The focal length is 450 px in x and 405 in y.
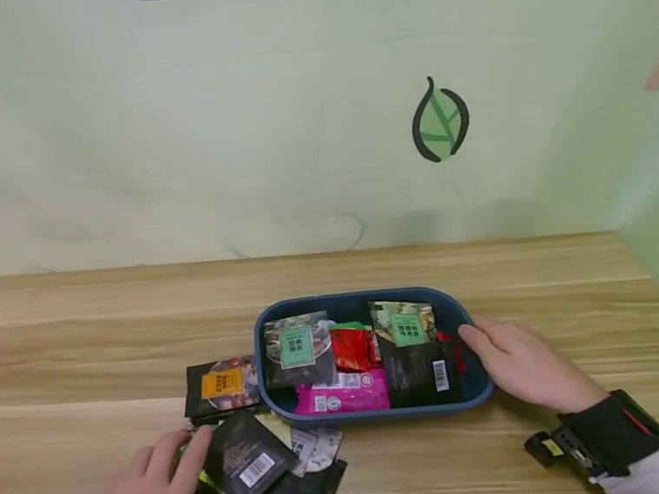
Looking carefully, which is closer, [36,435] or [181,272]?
[36,435]

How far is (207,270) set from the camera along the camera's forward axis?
666mm

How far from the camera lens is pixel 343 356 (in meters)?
0.50

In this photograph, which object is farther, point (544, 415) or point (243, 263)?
point (243, 263)

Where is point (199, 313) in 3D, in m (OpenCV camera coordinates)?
(-0.181, 0.104, 0.606)

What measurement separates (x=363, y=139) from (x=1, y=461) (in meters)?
0.58

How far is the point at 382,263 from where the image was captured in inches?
26.99

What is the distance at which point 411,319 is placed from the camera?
1.823ft

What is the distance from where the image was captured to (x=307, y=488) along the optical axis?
44.9cm

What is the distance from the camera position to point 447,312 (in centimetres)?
56.3

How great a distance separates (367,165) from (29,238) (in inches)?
19.40

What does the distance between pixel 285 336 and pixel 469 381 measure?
0.695 ft

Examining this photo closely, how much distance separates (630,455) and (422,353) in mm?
187

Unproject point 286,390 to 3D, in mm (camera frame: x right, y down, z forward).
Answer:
(-48, 177, 495)

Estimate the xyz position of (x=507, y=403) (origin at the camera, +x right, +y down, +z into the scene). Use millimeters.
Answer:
(192, 192, 534)

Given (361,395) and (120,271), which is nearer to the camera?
(361,395)

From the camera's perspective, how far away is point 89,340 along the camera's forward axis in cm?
57.8

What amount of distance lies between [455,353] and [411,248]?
8.60 inches

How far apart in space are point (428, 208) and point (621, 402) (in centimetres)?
32.2

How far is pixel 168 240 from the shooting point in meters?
0.64

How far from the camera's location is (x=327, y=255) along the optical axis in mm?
698
